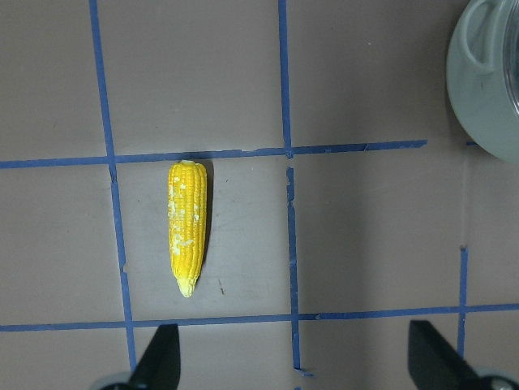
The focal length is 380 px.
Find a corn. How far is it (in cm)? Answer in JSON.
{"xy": [188, 176], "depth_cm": 46.3}
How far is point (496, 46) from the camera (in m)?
0.35
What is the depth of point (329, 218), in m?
0.51
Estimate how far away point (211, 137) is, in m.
0.50
